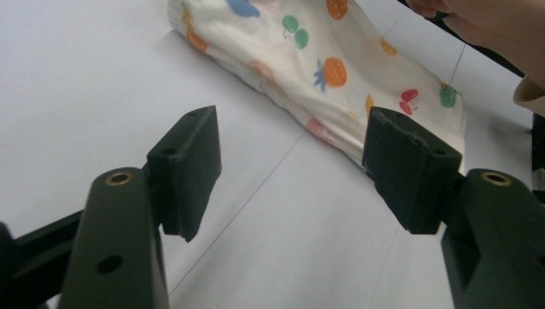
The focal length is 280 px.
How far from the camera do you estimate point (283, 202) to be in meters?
0.177

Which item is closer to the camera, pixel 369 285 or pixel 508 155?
pixel 369 285

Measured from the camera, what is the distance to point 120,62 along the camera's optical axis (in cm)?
19.5

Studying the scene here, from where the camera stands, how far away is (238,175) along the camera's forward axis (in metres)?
0.178

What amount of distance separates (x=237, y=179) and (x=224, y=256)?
0.047 meters

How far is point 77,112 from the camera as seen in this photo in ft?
0.547

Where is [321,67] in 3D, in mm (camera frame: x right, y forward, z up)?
(39, 221, 69)

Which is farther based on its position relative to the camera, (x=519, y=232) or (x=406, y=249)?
(x=406, y=249)

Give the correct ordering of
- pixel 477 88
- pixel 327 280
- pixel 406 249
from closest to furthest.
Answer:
pixel 327 280 < pixel 406 249 < pixel 477 88

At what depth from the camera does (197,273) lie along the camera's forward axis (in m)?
0.142

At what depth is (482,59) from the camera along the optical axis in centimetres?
37.2

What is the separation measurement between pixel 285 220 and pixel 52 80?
16.9cm

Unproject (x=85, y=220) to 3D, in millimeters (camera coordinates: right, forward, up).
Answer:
(-42, 62, -15)

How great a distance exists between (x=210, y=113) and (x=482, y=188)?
0.087m

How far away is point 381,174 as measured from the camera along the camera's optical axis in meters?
0.101

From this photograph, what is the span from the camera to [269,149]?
0.640ft

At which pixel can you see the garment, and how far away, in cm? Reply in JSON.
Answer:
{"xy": [321, 66], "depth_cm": 22.2}

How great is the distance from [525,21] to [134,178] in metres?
0.275
